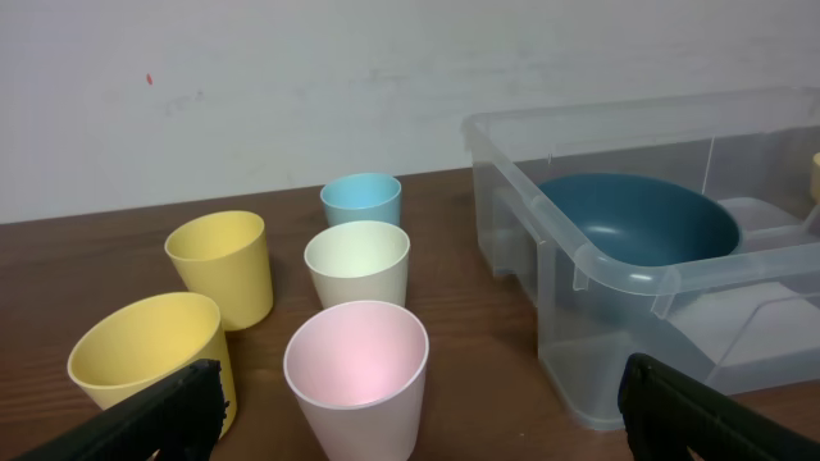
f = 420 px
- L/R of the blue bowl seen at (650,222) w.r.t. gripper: Right
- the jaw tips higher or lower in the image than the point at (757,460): Higher
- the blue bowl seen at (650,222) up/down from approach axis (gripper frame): 91 mm down
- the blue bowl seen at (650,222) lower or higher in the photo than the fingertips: Higher
